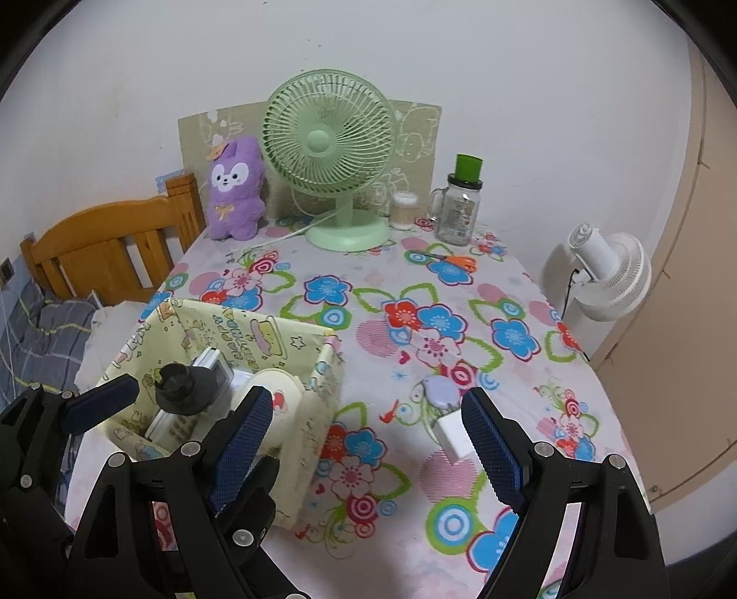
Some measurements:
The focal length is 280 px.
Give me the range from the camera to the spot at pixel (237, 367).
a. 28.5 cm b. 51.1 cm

a. 28.5 cm

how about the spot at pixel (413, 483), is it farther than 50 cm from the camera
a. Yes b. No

b. No

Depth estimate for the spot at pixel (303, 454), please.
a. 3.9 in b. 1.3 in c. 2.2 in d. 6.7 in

d. 6.7 in

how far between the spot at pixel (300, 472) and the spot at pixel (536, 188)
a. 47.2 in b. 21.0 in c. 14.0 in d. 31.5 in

d. 31.5 in

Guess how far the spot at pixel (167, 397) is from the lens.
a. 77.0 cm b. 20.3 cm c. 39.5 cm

b. 20.3 cm

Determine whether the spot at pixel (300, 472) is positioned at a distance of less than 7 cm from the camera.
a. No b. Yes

a. No

